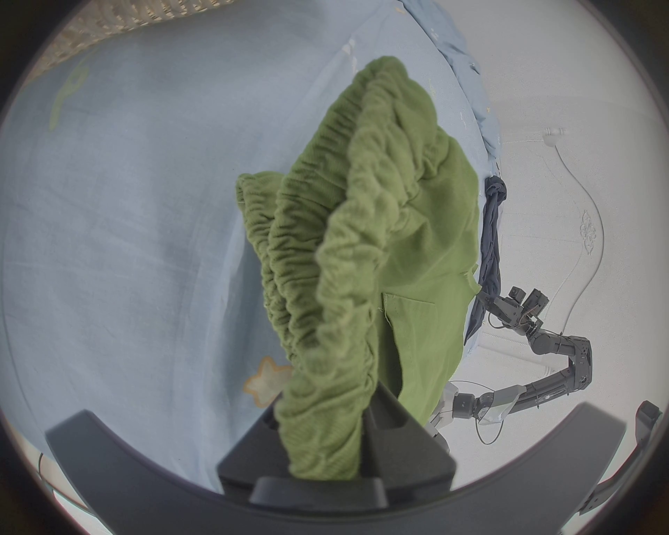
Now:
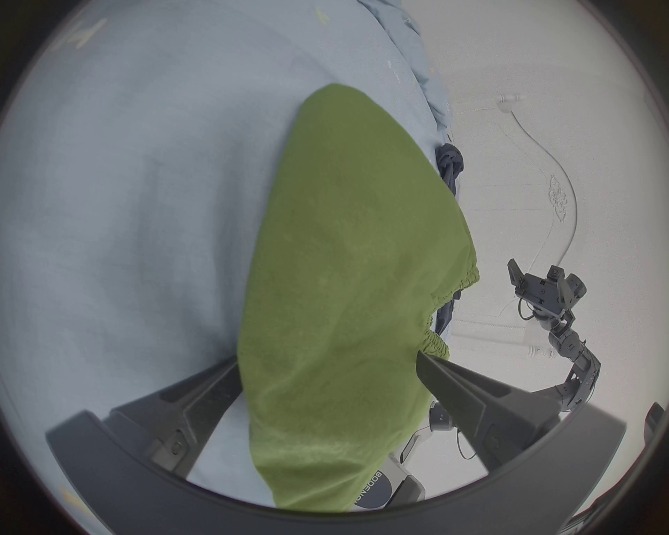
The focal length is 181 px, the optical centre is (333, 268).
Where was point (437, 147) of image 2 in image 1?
[486, 178]
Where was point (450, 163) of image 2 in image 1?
[496, 192]
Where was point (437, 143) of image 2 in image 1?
[487, 175]
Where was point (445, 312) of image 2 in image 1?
[477, 316]
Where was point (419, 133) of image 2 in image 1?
[475, 170]
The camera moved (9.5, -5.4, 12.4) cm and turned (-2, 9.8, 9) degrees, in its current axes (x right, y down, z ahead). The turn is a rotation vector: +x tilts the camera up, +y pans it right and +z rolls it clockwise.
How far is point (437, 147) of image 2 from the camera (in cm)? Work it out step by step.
In image 1: (486, 178)
Lens distortion: too large to triangulate
Depth ≈ 43.6 cm
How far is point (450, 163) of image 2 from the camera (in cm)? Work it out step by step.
In image 1: (496, 192)
Lens distortion: too large to triangulate
Depth ≈ 44.2 cm
